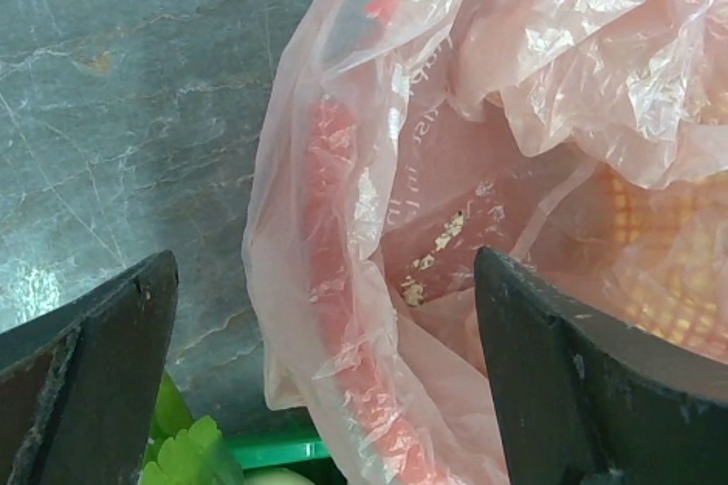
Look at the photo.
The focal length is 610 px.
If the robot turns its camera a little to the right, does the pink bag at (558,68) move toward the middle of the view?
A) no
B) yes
B
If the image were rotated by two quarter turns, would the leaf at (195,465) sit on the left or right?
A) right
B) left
A
